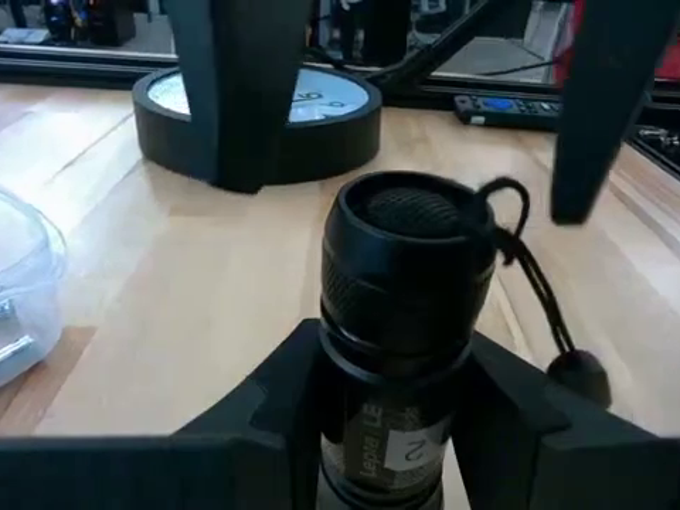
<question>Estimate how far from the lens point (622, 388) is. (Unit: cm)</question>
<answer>18.8</answer>
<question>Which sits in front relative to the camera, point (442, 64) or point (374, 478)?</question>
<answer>point (374, 478)</answer>
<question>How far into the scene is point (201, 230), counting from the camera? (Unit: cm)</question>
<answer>26.2</answer>
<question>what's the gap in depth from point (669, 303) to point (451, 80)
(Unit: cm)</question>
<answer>27.0</answer>
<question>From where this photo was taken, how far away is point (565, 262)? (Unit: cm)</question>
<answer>26.2</answer>
